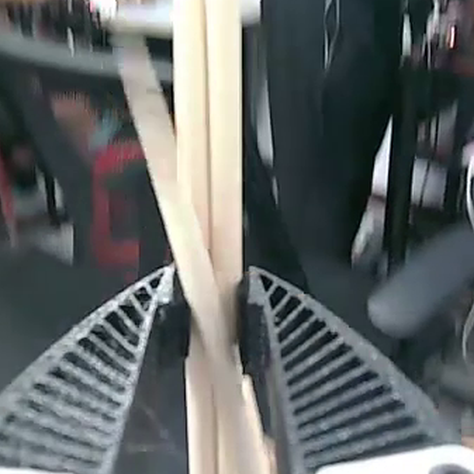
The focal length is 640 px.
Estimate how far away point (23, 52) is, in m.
0.66
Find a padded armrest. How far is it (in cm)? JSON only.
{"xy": [438, 272], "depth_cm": 77.0}
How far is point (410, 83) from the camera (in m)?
1.26
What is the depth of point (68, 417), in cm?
8.7
